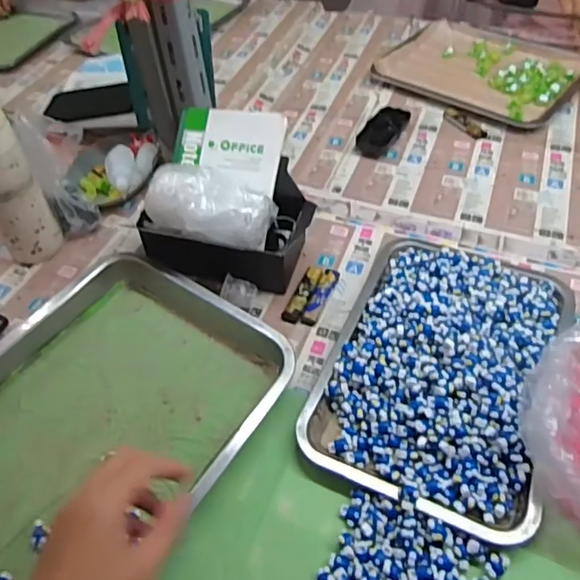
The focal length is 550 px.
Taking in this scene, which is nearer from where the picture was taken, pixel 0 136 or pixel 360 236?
pixel 0 136

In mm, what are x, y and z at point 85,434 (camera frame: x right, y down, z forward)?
(-205, 143, 547)

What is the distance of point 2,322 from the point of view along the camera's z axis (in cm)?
63.4

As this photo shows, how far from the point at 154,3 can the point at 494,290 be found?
501 mm

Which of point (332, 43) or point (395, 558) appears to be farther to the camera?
point (332, 43)

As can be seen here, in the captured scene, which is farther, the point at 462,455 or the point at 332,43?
the point at 332,43

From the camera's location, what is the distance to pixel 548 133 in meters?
0.839

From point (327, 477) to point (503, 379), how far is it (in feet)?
0.610

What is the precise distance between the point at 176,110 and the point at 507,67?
0.607 m

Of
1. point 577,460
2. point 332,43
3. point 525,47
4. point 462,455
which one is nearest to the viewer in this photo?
point 577,460

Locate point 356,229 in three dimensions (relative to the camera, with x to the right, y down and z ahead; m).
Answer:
(0.088, -0.083, 0.730)

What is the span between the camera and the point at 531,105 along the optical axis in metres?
0.873

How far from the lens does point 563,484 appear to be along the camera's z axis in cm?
44.4

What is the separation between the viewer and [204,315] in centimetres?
61.6

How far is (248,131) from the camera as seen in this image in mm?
674

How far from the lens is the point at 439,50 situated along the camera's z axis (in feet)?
3.338

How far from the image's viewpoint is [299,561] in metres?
0.470

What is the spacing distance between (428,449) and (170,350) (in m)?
0.284

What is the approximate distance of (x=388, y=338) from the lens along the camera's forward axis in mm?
562

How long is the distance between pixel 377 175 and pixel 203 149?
26.7 centimetres

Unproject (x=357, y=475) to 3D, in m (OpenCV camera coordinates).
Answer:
(0.058, 0.162, 0.500)

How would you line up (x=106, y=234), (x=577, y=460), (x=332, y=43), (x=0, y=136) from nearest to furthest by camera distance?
(x=577, y=460) → (x=0, y=136) → (x=106, y=234) → (x=332, y=43)

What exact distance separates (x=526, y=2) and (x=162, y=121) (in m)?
0.795
